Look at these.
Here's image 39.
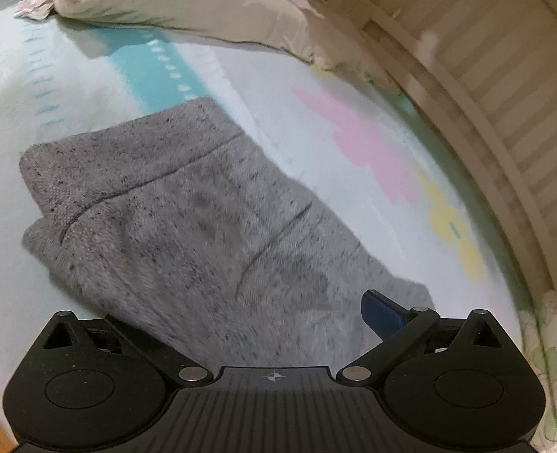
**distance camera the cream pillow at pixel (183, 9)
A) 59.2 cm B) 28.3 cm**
B)

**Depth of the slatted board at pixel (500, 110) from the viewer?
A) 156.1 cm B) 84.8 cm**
B)

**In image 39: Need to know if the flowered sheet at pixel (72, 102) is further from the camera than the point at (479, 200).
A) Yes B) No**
B)

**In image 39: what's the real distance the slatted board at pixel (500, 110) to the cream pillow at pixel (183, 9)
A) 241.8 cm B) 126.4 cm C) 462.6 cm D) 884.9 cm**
B)

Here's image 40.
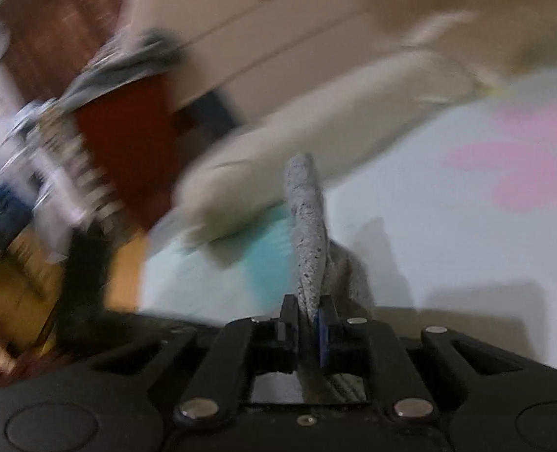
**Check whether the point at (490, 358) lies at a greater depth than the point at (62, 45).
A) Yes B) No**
B)

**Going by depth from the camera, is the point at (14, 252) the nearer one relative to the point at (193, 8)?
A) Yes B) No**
B)

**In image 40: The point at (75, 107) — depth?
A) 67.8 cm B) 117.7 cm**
A)

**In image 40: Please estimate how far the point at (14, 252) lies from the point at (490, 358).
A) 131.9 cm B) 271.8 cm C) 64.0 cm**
B)

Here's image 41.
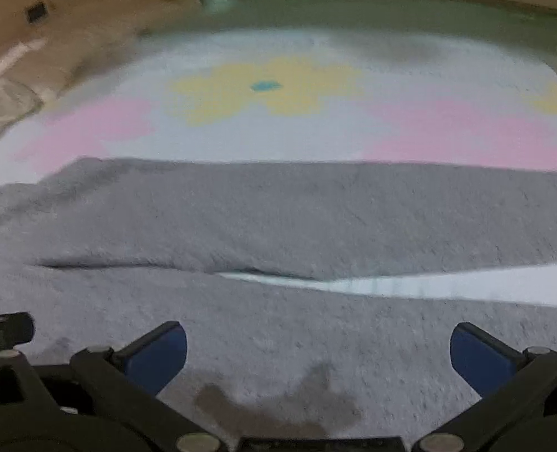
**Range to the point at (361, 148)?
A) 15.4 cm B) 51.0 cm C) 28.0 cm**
B)

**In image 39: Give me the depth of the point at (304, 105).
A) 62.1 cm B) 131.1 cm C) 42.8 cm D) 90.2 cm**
C)

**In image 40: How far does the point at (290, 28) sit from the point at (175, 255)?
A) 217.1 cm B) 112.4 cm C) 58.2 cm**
C)

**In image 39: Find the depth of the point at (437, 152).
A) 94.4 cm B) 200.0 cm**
A)

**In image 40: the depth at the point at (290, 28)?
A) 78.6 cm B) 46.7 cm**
A)

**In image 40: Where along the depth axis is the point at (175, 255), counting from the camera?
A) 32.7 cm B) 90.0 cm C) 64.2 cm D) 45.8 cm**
C)

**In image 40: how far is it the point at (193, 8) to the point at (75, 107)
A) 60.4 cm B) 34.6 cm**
B)

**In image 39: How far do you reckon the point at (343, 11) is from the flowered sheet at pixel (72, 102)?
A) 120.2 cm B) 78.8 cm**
A)

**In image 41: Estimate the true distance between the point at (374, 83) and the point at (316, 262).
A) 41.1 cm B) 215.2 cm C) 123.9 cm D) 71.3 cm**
A)

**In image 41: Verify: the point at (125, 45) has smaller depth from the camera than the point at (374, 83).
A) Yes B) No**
B)

